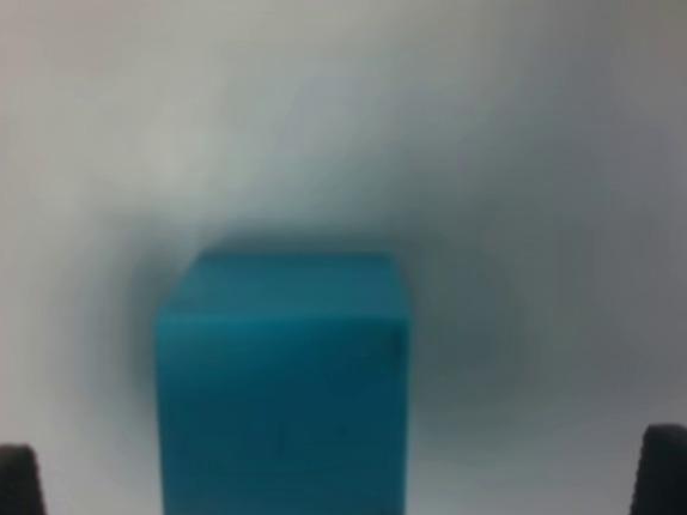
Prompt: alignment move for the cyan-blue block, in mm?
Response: 8 mm left; 22 mm up

